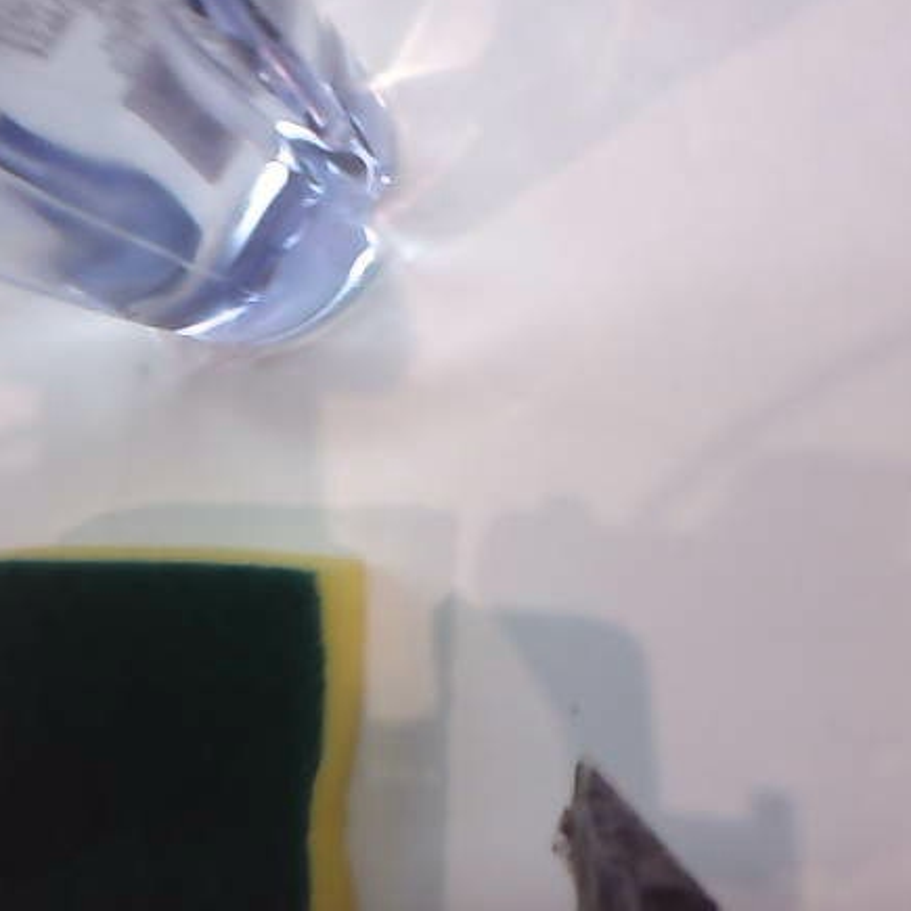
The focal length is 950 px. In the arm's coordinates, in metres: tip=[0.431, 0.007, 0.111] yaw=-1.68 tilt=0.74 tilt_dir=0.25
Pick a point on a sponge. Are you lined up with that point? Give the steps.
Sponge: pixel (151, 706)
Spot straight below the gripper: (444, 676)
Error right in the image ≈ -0.040 m
Error up in the image ≈ -0.003 m
Image right, in the arm's axes = (cos(yaw), sin(yaw)) = (cos(-1.68), sin(-1.68)) = (-0.109, -0.994)
Image up, in the arm's axes = (-sin(yaw), cos(yaw)) = (0.994, -0.109)
Move = error right × image right + error up × image up = -0.040 × (-0.109, -0.994) + (-0.003) × (0.994, -0.109) = (0.001, 0.040) m
Target = tip + move = (0.431, 0.007) + (0.001, 0.040) = (0.432, 0.047) m
Length of the move = √(0.001² + 0.040²) = 0.040 m
Lined up (within 0.02 m)? 0.040 ≥ 0.02, so no
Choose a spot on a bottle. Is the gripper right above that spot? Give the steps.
Bottle: pixel (101, 105)
Spot straight below the gripper: (444, 676)
Error right in the image ≈ -0.016 m
Error up in the image ≈ 0.068 m
Image right, in the arm's axes = (cos(yaw), sin(yaw)) = (cos(-1.68), sin(-1.68)) = (-0.109, -0.994)
Image up, in the arm's axes = (-sin(yaw), cos(yaw)) = (0.994, -0.109)
Move = error right × image right + error up × image up = -0.016 × (-0.109, -0.994) + 0.068 × (0.994, -0.109) = (0.069, 0.008) m
Target = tip + move = (0.431, 0.007) + (0.069, 0.008) = (0.500, 0.015) m
Length of the move = √(0.069² + 0.008²) = 0.069 m
Lined up (within 0.02 m)? 0.069 ≥ 0.02, so no
